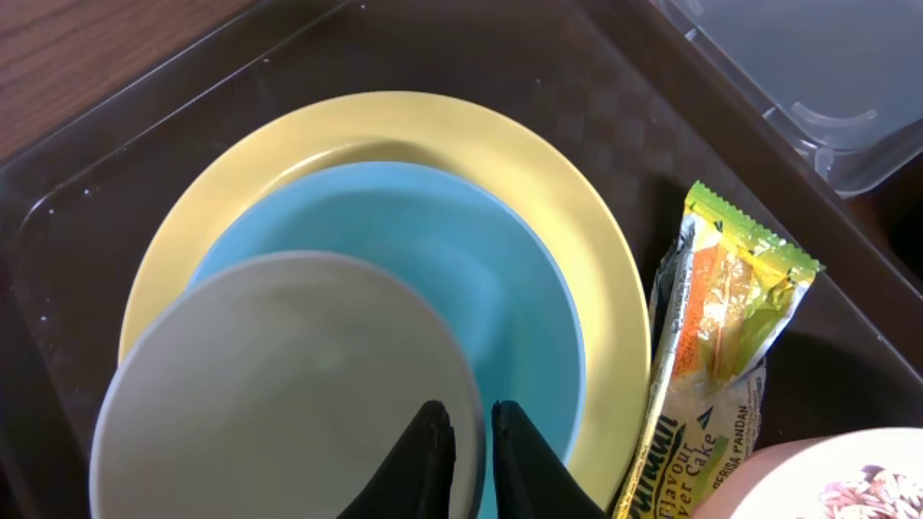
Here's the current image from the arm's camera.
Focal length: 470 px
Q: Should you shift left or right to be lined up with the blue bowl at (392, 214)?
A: left
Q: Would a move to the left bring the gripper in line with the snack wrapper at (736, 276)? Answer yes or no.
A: no
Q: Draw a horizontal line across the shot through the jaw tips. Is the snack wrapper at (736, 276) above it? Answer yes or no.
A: yes
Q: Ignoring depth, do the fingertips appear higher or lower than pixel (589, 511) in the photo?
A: higher
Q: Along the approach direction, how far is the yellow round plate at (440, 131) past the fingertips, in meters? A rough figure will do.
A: 0.11 meters
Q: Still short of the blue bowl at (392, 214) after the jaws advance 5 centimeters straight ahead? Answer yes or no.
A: yes
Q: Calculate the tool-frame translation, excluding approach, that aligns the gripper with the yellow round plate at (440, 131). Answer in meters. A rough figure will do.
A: left 0.01 meters, then up 0.04 meters
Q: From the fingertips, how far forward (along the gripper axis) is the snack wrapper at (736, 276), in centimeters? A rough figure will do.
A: 7 centimeters
